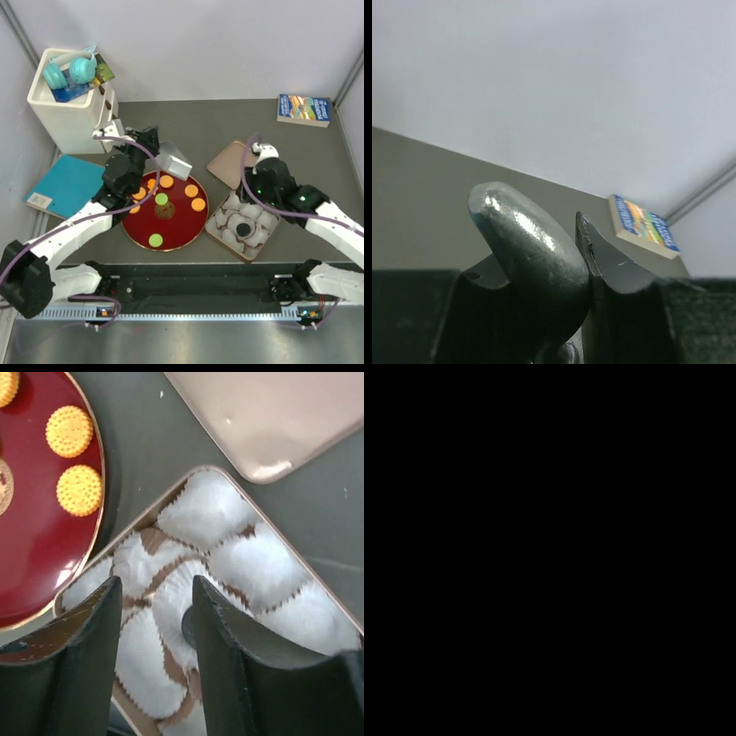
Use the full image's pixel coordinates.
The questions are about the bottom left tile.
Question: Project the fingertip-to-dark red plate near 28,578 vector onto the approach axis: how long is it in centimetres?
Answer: 11.1 cm

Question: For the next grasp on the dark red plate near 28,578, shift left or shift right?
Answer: left

